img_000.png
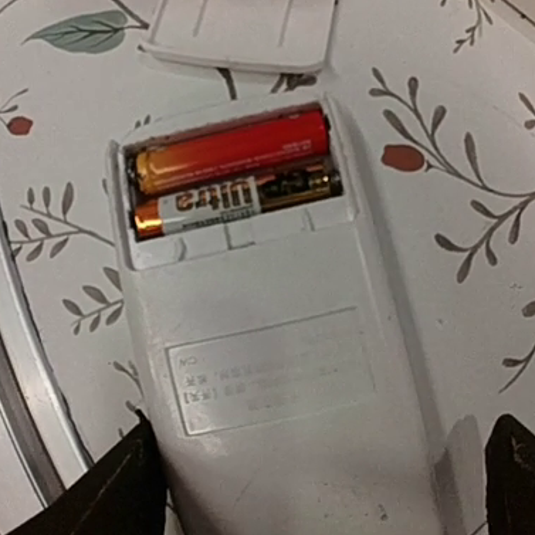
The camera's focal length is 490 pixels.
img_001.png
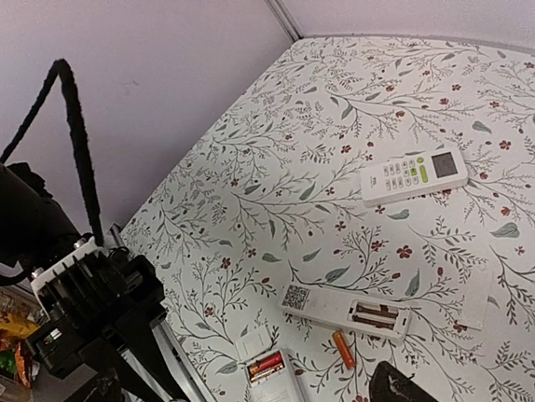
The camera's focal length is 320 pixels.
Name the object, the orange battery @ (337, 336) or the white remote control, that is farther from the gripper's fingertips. The white remote control.
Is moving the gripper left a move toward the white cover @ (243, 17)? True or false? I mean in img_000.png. True.
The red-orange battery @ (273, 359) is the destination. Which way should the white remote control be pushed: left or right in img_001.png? Left.
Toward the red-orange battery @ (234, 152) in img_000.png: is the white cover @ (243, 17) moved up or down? Down.
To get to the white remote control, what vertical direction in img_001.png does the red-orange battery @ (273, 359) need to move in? Up.
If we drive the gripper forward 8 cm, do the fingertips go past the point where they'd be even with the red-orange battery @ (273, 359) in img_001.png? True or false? False.
